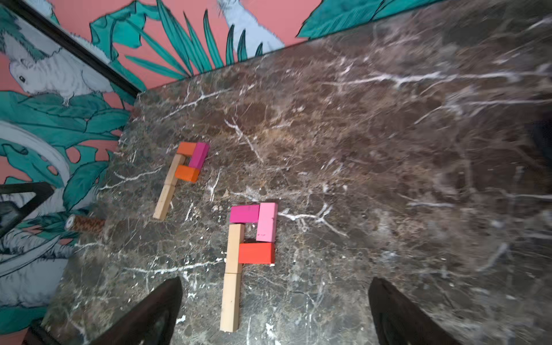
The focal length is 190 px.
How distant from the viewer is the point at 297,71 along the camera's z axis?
1.409ft

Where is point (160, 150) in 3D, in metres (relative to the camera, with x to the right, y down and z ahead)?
(-0.317, -0.070, 0.545)

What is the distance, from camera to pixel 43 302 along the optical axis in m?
0.54

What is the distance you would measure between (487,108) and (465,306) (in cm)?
23.9

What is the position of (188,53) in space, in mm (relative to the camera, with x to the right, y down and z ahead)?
(-250, -339, 569)

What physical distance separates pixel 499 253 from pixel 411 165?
12.5cm

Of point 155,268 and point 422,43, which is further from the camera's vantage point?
point 155,268

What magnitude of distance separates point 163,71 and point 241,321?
715mm

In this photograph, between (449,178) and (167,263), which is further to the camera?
(167,263)

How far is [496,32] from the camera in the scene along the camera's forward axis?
290 mm

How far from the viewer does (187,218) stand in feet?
1.38

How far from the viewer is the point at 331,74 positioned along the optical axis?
388 millimetres

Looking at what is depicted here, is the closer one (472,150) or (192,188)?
(472,150)

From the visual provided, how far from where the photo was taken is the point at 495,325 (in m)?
0.20

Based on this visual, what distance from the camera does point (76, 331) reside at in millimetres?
448

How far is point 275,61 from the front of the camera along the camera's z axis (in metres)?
0.47

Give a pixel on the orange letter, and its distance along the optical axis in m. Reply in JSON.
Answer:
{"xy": [186, 173], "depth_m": 0.448}

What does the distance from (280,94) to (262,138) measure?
0.10 m
